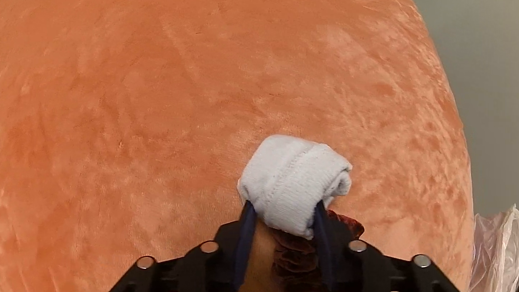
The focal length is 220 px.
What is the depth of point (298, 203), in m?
0.11
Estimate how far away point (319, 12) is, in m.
0.21
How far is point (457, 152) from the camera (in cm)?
21.8
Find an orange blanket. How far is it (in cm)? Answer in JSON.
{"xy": [246, 40], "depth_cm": 17.3}
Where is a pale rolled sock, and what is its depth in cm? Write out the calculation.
Location: (292, 180)
Edges: (264, 222), (322, 143)
Apparent size = √((322 − 264)² + (222 − 143)²) = 98 px
Physical size ≈ 5.3 cm
Depth = focal length × physical size / apparent size = 220 × 5.3 / 98 = 11.9 cm
